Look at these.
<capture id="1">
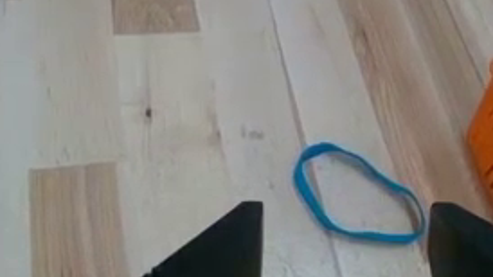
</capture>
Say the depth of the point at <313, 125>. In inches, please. Looks like 12.2 inches.
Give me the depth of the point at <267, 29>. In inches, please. 13.2 inches.
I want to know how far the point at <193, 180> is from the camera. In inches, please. Close to 11.1 inches.
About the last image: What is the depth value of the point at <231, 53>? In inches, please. About 12.7 inches from the camera.
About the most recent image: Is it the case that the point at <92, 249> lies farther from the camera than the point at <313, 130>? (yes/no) no
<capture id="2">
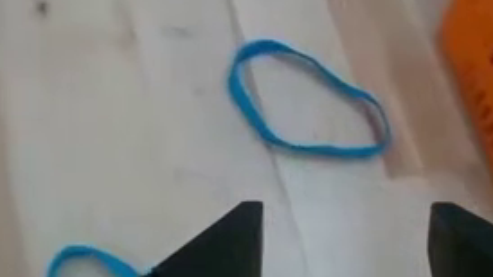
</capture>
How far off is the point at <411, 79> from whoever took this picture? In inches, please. 10.1 inches.
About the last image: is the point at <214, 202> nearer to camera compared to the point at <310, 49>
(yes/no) yes
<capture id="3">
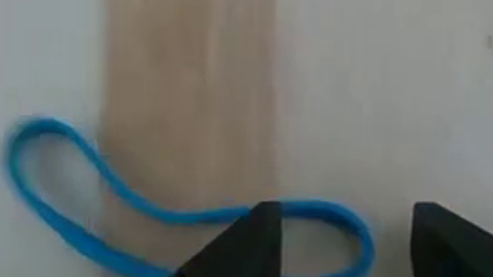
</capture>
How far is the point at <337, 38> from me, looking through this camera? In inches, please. The depth is 4.8 inches.
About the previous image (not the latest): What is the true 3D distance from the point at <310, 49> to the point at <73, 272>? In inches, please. They're about 5.1 inches apart.
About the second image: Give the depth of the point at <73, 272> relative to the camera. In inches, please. I'd estimate 7.9 inches.
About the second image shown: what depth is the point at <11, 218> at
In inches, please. I'd estimate 8.1 inches.
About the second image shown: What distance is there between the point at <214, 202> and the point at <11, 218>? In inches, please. Roughly 2.7 inches.
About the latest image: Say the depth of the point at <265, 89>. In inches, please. About 4.9 inches.
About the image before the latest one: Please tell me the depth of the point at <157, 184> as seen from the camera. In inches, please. Approximately 8.6 inches.
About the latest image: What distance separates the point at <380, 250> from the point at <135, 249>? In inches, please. approx 2.0 inches
